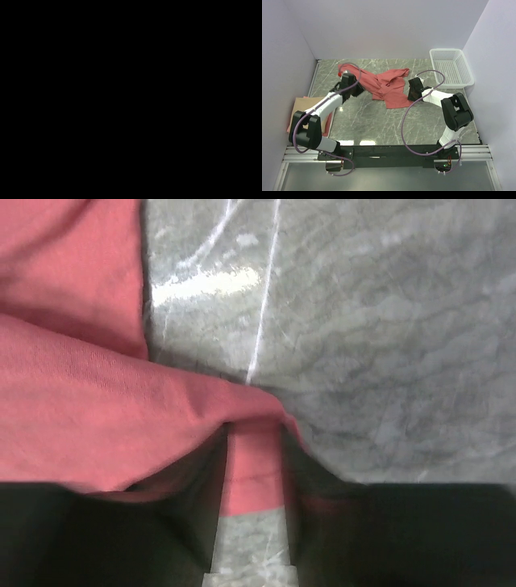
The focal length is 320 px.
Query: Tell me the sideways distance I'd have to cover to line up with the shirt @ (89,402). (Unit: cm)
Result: left by 7.3
